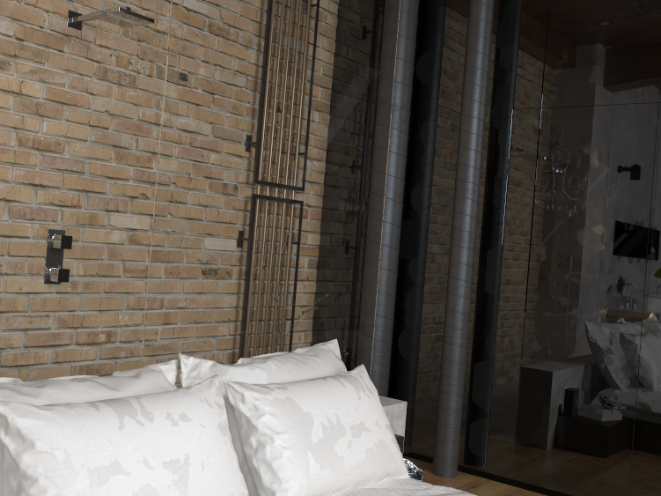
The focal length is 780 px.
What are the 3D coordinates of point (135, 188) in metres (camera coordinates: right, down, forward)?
(-0.64, -0.19, 2.52)

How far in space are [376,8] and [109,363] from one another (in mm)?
2039

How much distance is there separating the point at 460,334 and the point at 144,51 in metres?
2.40

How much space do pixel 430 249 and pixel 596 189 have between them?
99cm

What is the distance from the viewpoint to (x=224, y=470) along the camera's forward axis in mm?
2058

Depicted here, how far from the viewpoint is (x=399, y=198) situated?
452 cm

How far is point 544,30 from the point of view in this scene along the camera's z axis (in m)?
4.24

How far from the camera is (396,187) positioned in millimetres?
4502

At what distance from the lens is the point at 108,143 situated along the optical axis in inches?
95.4

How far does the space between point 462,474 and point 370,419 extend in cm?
185

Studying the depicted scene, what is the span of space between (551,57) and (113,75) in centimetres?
262

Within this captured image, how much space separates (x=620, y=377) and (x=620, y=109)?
4.36 ft

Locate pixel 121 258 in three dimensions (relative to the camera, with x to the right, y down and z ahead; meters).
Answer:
(-0.68, 0.03, 2.50)

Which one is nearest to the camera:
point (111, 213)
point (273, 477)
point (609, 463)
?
point (273, 477)

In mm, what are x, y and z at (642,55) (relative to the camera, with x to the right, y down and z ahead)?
(1542, -954, 3934)

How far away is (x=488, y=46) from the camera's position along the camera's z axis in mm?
4217

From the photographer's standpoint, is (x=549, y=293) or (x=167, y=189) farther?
(x=549, y=293)

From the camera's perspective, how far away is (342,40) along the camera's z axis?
3.38 m

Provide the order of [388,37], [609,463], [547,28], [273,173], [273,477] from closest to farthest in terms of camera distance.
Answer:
1. [273,477]
2. [273,173]
3. [388,37]
4. [609,463]
5. [547,28]

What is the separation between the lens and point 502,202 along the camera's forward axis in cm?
434

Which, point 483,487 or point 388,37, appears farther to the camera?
point 483,487

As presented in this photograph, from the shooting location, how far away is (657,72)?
12.8ft

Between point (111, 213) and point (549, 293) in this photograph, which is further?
point (549, 293)
